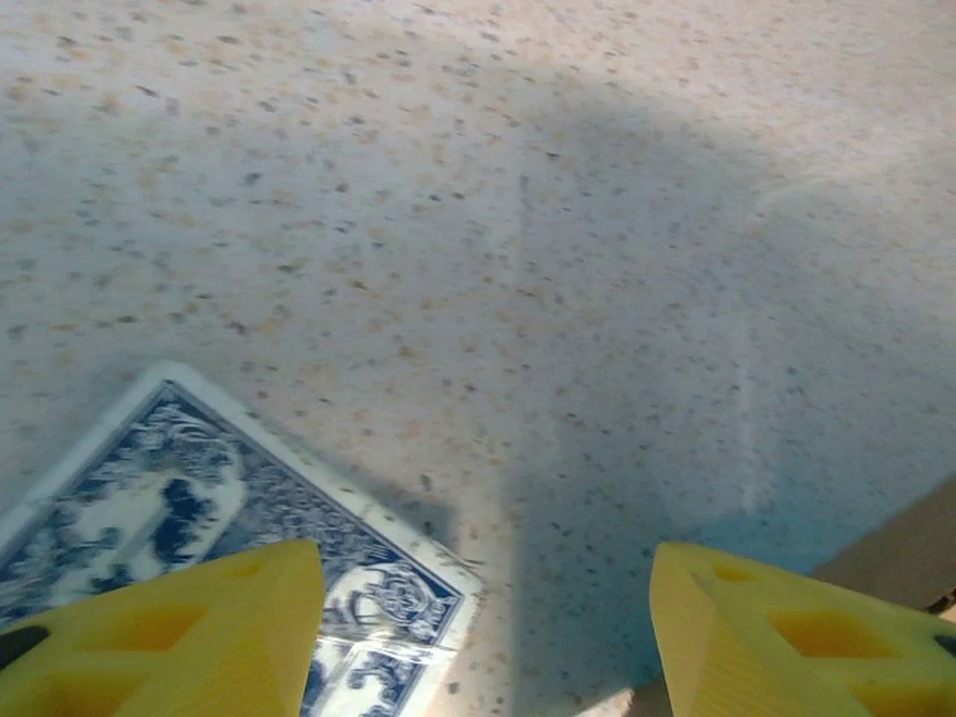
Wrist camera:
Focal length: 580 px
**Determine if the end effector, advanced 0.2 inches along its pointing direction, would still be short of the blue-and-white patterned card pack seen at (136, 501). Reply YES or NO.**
YES

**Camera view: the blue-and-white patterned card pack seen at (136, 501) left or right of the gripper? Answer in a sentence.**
To line up with the blue-and-white patterned card pack seen at (136, 501), the gripper must shift left.

